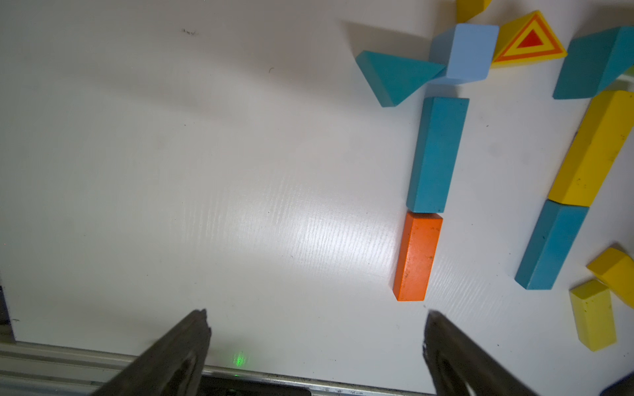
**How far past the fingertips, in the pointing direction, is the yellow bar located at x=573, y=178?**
120 mm

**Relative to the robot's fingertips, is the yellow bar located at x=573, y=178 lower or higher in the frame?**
higher

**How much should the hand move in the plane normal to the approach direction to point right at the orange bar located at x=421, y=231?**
right 97 mm / down 31 mm

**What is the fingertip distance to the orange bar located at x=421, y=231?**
148 mm

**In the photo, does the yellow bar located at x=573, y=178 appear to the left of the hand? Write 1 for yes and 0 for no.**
0

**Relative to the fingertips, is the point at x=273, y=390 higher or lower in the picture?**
lower

